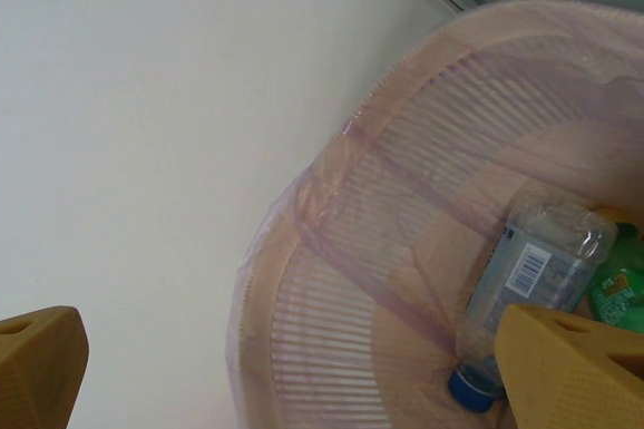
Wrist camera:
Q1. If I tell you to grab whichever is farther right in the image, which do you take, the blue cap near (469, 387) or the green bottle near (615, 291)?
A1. the green bottle

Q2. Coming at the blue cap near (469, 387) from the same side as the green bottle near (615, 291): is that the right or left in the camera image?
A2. right

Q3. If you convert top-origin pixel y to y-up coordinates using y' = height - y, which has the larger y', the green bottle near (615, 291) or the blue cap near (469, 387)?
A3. the green bottle

